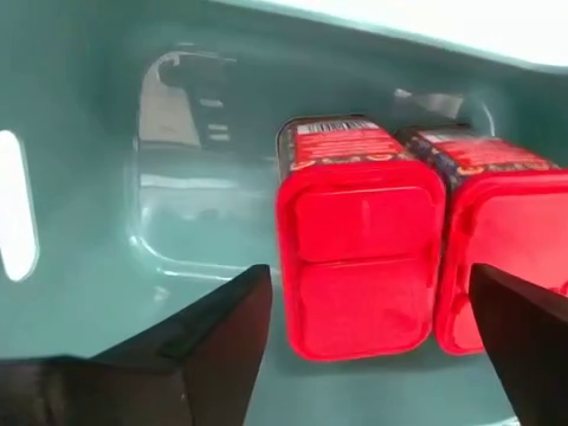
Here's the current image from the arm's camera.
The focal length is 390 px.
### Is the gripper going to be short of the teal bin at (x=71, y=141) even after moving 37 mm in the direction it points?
Yep.

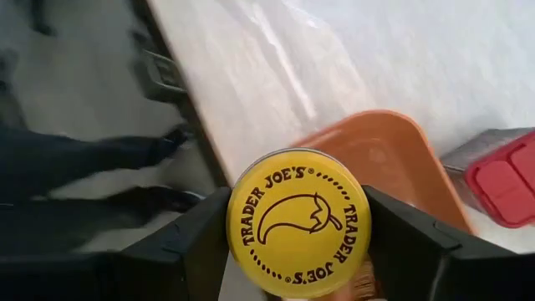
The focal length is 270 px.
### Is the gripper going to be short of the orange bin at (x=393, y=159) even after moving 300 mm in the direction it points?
Nope.

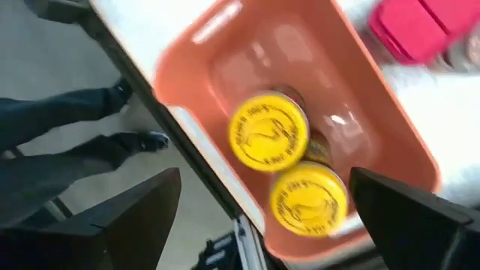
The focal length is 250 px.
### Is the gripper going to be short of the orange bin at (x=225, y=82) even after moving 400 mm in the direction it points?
Nope.

